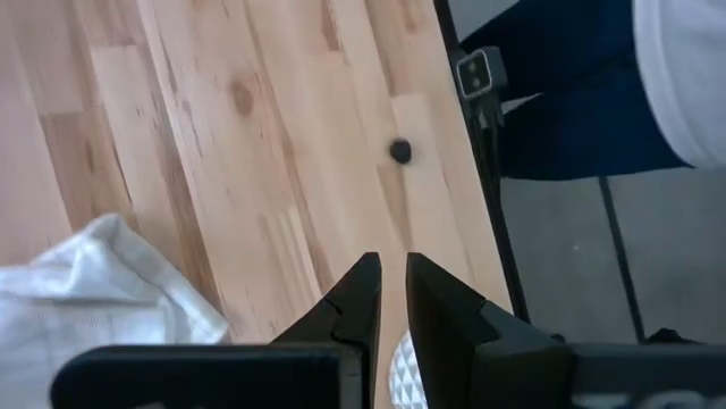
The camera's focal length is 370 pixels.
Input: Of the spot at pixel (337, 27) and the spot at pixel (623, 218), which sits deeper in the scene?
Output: the spot at pixel (623, 218)
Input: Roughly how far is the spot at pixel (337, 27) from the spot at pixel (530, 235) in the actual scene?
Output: 121.5 centimeters
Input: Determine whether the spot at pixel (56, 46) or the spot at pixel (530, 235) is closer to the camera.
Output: the spot at pixel (56, 46)
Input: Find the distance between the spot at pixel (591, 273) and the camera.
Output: 148.2 centimeters
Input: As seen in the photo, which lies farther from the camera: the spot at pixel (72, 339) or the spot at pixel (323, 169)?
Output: the spot at pixel (323, 169)
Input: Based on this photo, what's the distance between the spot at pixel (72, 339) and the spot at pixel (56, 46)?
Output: 22.3 centimeters
